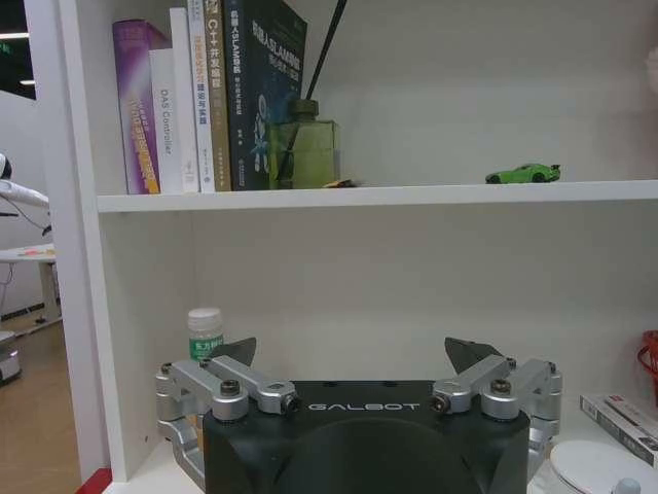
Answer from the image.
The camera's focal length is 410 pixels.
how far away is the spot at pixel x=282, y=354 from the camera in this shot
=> Approx. 695 mm
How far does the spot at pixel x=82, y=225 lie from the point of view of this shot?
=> Approx. 695 mm
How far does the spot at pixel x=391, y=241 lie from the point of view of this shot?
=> Approx. 652 mm
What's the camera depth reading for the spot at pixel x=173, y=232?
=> Approx. 614 mm
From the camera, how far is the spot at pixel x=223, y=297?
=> Approx. 690 mm
